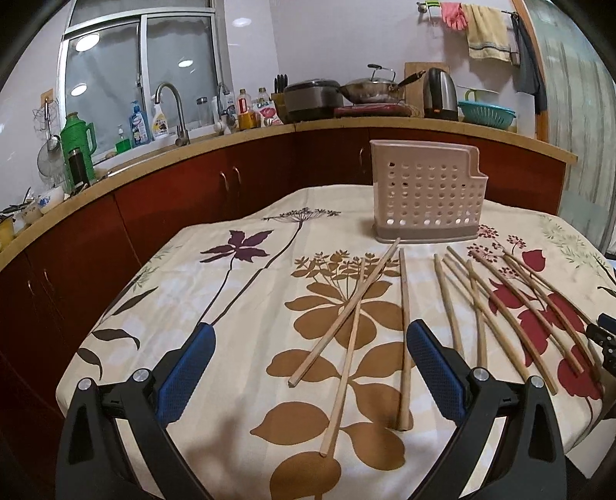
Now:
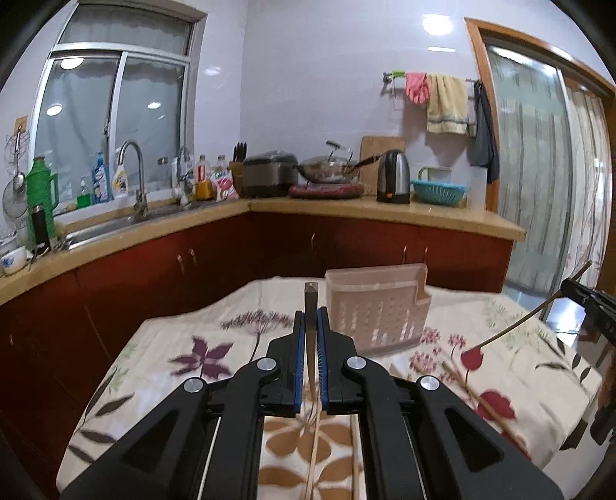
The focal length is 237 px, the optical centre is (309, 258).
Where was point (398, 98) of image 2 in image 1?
[436, 26]
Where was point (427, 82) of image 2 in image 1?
[462, 11]
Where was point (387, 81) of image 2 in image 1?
[422, 10]
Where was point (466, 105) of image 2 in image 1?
[506, 34]
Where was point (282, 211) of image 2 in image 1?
[328, 128]
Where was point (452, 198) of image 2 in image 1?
[501, 121]
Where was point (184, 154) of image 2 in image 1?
[223, 89]
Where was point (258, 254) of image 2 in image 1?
[306, 175]
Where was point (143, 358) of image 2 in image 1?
[175, 255]
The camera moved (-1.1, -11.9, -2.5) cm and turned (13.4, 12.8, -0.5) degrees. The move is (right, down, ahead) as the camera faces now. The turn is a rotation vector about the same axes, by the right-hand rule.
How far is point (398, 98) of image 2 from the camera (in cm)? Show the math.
Match in image 1: (436, 26)
Lens distortion: too large to triangulate
Estimated depth: about 106.6 cm
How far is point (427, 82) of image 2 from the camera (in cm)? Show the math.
Match in image 1: (462, 11)
Lens distortion: too large to triangulate
Estimated depth: about 87.9 cm
